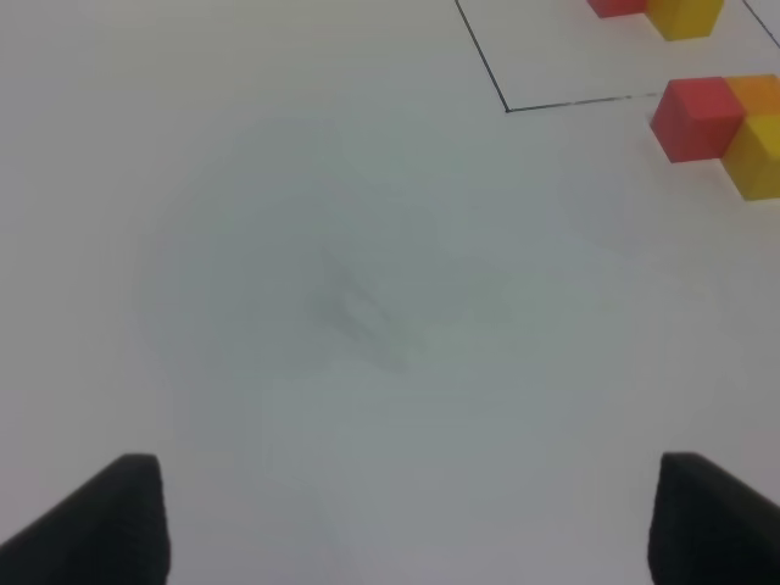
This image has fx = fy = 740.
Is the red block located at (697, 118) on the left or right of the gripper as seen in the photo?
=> right
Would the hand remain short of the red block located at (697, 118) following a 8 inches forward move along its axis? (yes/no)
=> yes
